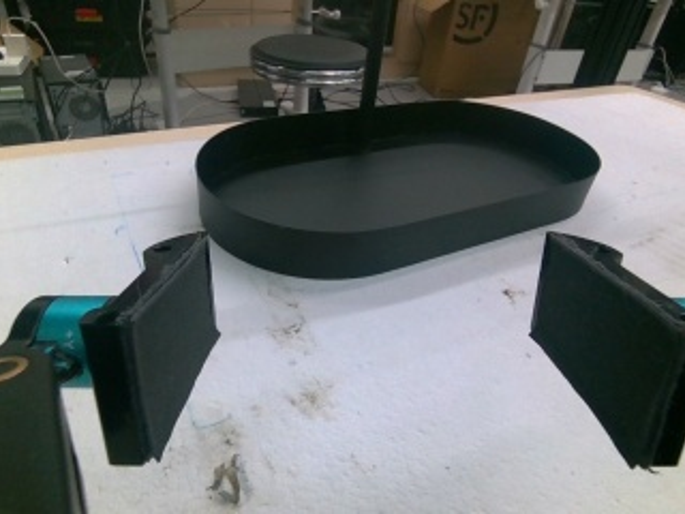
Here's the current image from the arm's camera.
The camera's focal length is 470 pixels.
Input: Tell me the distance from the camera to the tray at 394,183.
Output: 0.347 metres
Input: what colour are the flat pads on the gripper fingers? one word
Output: Black
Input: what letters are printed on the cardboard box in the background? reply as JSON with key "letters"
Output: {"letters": "SF"}
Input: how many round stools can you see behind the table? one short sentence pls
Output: There is one round stool behind the table.
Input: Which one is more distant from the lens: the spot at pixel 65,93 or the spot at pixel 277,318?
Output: the spot at pixel 65,93
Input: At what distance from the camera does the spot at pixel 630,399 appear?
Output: 0.077 metres
